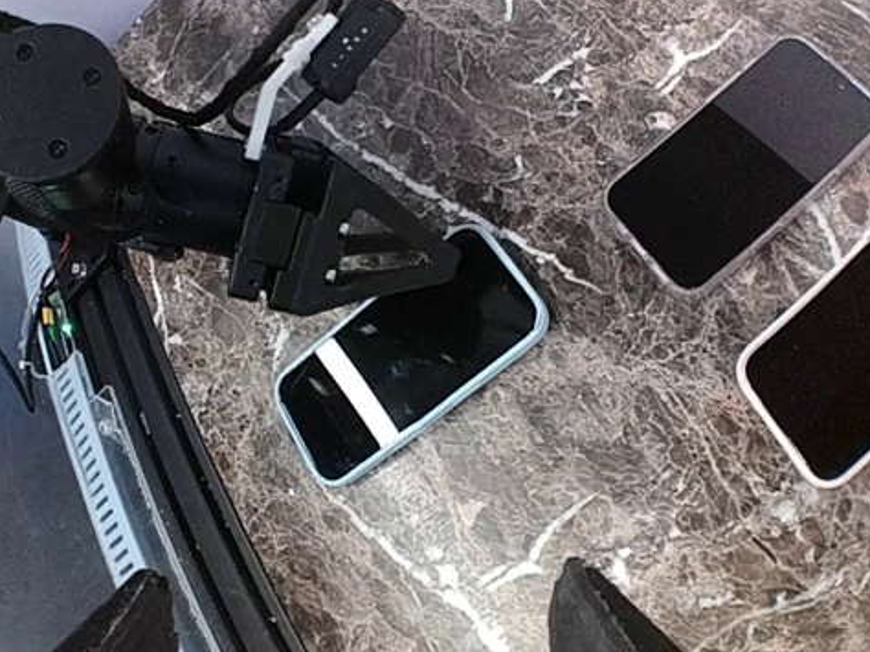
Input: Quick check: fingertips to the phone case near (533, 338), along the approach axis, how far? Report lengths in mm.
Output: 192
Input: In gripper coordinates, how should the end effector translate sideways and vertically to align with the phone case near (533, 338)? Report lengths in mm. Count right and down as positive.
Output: [+80, +61]
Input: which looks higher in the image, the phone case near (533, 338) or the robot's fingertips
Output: the phone case near (533, 338)
